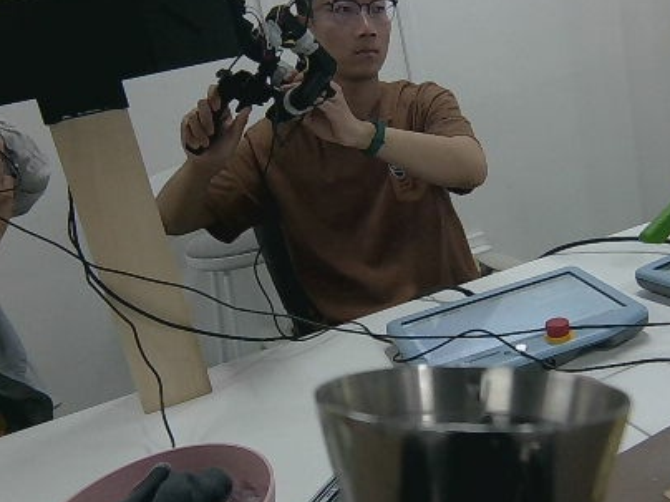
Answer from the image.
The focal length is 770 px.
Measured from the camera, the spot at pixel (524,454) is 17.9 centimetres away.
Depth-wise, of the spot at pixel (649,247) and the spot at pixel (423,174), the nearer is the spot at pixel (649,247).
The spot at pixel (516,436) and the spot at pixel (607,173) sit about 280.2 centimetres from each other.
